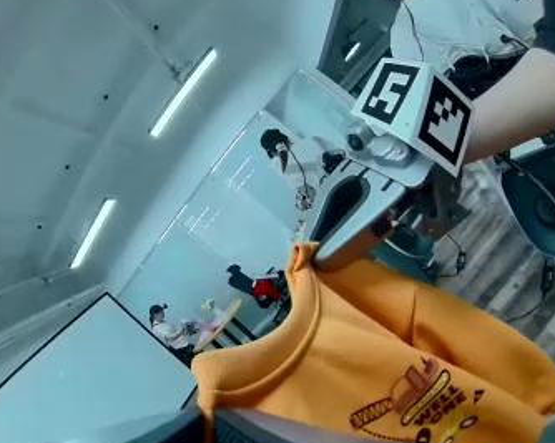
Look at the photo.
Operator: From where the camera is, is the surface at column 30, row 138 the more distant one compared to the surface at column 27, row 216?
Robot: No
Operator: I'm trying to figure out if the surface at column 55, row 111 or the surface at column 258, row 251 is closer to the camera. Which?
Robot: surface at column 55, row 111
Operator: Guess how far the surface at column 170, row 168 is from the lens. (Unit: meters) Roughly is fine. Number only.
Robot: 3.9
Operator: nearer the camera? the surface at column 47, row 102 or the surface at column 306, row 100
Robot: surface at column 47, row 102
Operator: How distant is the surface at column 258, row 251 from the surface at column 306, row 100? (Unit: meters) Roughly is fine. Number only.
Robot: 2.5
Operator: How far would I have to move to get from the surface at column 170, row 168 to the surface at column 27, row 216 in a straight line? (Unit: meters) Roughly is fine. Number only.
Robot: 2.3
